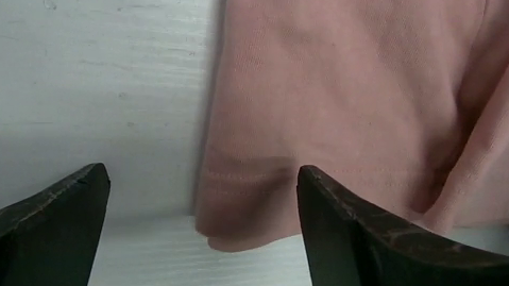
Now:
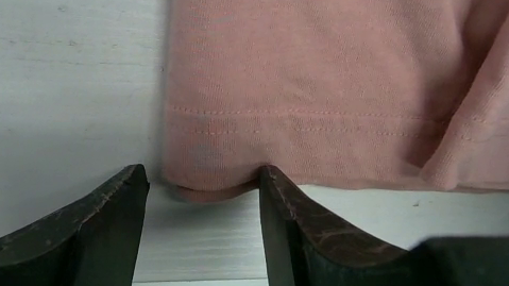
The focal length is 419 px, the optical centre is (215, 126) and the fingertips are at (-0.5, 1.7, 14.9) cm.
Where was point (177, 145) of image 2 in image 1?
[215, 205]
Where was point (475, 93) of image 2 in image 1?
[469, 154]
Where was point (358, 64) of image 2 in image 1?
[372, 129]
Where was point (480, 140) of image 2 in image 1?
[473, 194]
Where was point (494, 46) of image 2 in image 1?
[484, 114]
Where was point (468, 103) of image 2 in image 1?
[463, 162]
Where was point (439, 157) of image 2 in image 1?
[439, 208]
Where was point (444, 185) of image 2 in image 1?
[443, 231]
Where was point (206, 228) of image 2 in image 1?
[237, 273]
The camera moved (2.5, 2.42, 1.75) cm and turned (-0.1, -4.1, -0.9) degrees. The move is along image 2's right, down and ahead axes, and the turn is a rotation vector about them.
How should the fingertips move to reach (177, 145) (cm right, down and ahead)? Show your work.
In image 1: (215, 205)
Lens distortion: small
With the camera's turn undone = (215, 205) rotated by (0.1, 4.1, 0.9) degrees = (244, 205)
Parallax in x = 244 − 177 = 67 px
Pixels from centre = 244 − 215 = 29 px
Depth = (focal length × move right − pixels from centre × move ahead) ÷ parallax = (419 × 2.5 − 29 × 1.75) ÷ 67 = (1047.5 − 50.75) ÷ 67 = 996.75 ÷ 67 = 14.9 cm
Right of the camera = (x − centre x) × depth ÷ focal length = (177 − 215) × 14.9 ÷ 419 = -1.4 cm
Down from the camera = (y − centre y) × depth ÷ focal length = (145 − 126) × 14.9 ÷ 419 = 0.7 cm
From the fingertips = (right, down, depth) − fingertips = (-1.4, 0.7, 14.9) − (-0.5, 1.7, 14.9) = (-0.9, -1.0, 0.0) cm
Is that point where the fingertips would close? maybe
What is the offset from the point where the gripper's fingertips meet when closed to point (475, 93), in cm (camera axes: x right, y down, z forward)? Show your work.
In image 1: (469, 154)
Lens distortion: small
With the camera's turn undone = (469, 154) rotated by (0.1, 4.1, 0.9) degrees = (511, 159)
Parallax in y = 159 − 93 = 66 px
Pixels from centre = 159 − 126 = 33 px
Depth = (focal length × move down − pixels from centre × move ahead) ÷ parallax = (419 × 2.42 − 33 × 1.75) ÷ 66 = (1013.98 − 57.75) ÷ 66 = 956.23 ÷ 66 = 14.5 cm
Right of the camera ≈ 9.2 cm
Down from the camera ≈ -1.2 cm
From the fingertips = (right, down, depth) − fingertips = (9.2, -1.2, 14.5) − (-0.5, 1.7, 14.9) = (9.7, -2.9, -0.4) cm
Is that point where the fingertips would close? no
